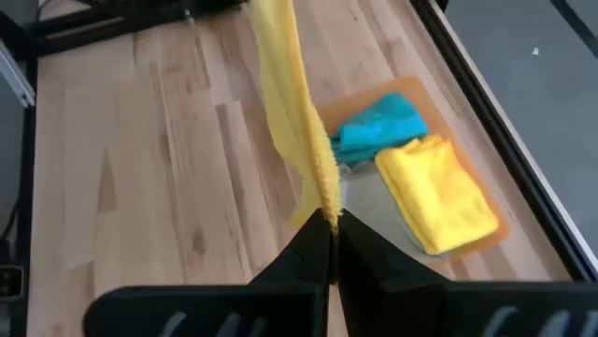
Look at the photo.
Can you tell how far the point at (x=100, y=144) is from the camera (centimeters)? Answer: 50 cm
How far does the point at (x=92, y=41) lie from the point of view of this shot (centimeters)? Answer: 58 cm
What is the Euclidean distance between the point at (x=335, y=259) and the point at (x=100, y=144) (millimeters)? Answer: 545 mm
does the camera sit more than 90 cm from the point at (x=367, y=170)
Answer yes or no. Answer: No
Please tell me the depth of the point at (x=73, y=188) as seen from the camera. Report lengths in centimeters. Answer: 48 cm
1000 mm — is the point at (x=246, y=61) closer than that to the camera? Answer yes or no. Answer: Yes
